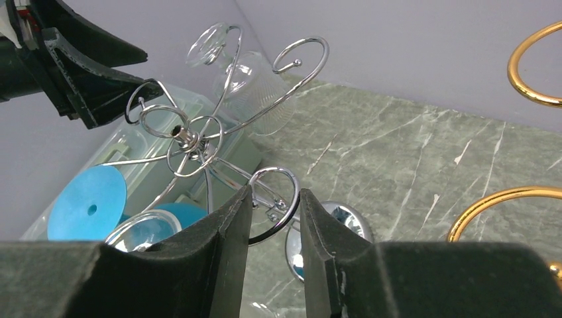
1. I want the depth gap: how far behind the spot at x=73, y=218 is the spot at x=320, y=20?
Close to 31.6 centimeters.
2. I want the depth gap: how far behind the spot at x=464, y=177 is the spot at x=370, y=110?
Close to 14.7 centimeters.
3. I want the depth gap: how far behind the spot at x=52, y=19 is the spot at x=287, y=261?
Close to 20.3 centimeters.
4. Please tell me the depth of the spot at x=97, y=146 as seen from the camera.
That's 57.1 centimeters.
